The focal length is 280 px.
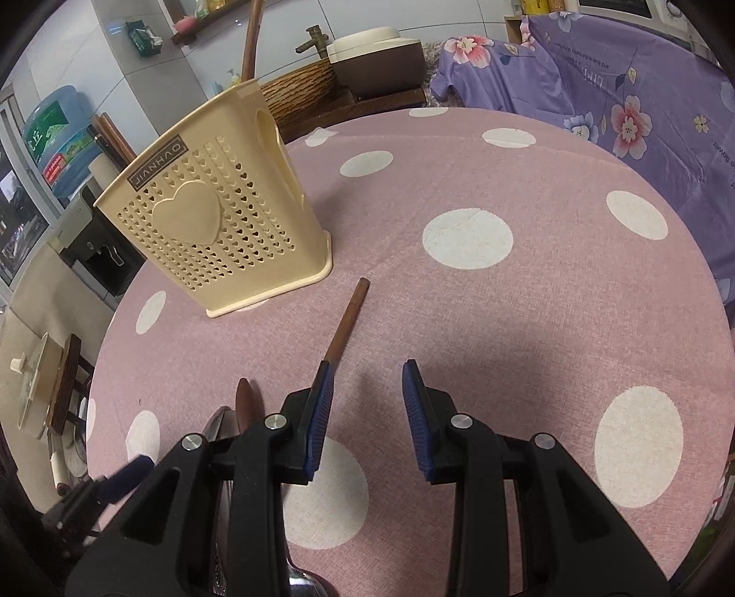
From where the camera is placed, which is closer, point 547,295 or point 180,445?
point 180,445

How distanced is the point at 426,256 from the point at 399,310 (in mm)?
50

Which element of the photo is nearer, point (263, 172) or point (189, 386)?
point (263, 172)

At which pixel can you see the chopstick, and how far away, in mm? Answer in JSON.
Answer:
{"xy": [347, 322], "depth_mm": 186}

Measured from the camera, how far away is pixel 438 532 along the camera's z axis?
0.096 meters

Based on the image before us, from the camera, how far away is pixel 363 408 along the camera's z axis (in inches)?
5.88

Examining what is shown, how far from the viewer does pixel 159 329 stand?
26.4cm

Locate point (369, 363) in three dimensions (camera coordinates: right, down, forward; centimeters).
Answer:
(0.1, 4.0, 16.6)

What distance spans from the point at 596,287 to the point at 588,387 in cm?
7.1

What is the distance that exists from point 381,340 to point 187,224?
15.2 centimetres

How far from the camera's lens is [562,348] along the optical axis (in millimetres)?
130

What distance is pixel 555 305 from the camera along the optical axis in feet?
0.483

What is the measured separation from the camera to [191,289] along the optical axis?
0.694ft

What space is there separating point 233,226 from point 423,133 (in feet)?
0.992

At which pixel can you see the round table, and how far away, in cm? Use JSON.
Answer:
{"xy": [506, 322], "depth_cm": 15.3}

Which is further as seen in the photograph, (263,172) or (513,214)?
(513,214)

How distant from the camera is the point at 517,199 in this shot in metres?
0.212

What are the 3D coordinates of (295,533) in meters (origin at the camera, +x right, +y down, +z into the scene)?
(-0.040, 0.130, 0.111)

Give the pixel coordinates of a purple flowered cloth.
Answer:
[620, 92]

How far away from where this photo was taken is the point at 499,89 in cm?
48.7
